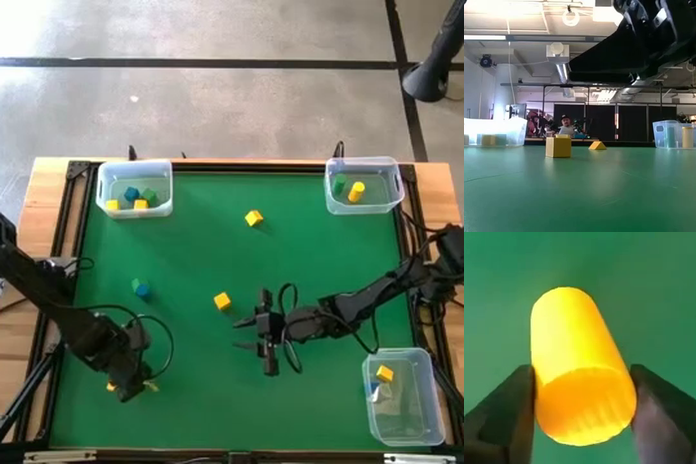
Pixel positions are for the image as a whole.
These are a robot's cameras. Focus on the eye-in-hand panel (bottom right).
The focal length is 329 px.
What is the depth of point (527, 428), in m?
0.083
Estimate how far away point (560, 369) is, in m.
0.092
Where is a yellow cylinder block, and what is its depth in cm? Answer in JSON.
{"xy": [576, 371], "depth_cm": 9.0}
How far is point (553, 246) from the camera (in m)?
0.131
